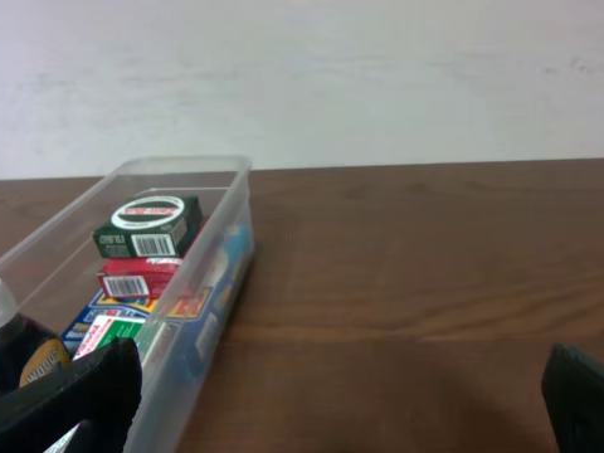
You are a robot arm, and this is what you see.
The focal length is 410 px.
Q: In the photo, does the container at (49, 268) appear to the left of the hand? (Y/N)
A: Y.
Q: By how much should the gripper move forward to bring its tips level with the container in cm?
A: 18.6 cm.
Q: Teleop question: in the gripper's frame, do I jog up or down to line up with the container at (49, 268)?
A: Down.
